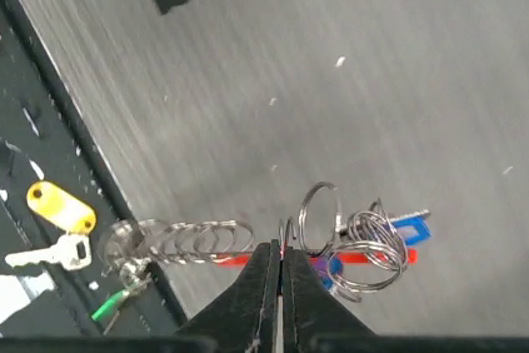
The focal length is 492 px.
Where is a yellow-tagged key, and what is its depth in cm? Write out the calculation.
Pixel: (56, 204)
Endpoints: (29, 188), (93, 229)
Span in the image = √((93 − 29)² + (229 − 188)²) = 76 px
Actual span ≈ 5.0 cm
Distance = focal length × actual span / span in the image = 492 × 5.0 / 76 = 32.4 cm
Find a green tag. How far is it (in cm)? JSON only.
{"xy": [110, 305], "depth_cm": 34.5}
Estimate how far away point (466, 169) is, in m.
0.404
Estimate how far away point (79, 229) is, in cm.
33.5
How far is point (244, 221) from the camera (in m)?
0.364
